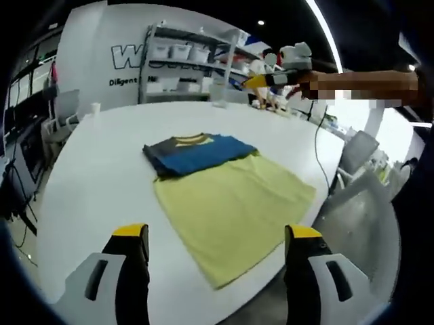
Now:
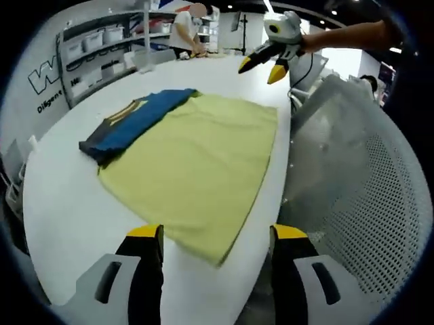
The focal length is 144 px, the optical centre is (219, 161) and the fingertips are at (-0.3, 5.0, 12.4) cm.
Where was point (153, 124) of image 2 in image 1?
[213, 166]
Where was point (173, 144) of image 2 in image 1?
[223, 191]
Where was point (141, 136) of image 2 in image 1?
[200, 171]
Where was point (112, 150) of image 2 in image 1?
[173, 171]
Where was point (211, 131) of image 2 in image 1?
[255, 192]
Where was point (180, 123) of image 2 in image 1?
[233, 175]
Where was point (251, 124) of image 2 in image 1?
[288, 198]
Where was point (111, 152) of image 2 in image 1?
[172, 172]
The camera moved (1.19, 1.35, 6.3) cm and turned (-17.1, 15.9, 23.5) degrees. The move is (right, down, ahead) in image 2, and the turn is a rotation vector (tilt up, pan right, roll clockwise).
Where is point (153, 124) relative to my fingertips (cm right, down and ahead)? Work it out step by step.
Same point in image 1: (213, 166)
Lens distortion: too large to triangulate
Depth ~ 28.2 cm
Right of the camera ~ -14.3 cm
Down from the camera ~ -8.2 cm
From the fingertips = (right, down, depth) - fingertips = (-14.3, -8.2, 28.2) - (-0.3, 5.0, 12.4) = (-14.0, -13.2, 15.8) cm
Is that point where the fingertips would close? no
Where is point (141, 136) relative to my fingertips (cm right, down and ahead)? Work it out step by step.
Same point in image 1: (200, 171)
Lens distortion: too large to triangulate
Depth ~ 25.3 cm
Right of the camera ~ -15.5 cm
Down from the camera ~ -5.0 cm
From the fingertips = (right, down, depth) - fingertips = (-15.5, -5.0, 25.3) - (-0.3, 5.0, 12.4) = (-15.2, -10.0, 12.9) cm
Is that point where the fingertips would close? no
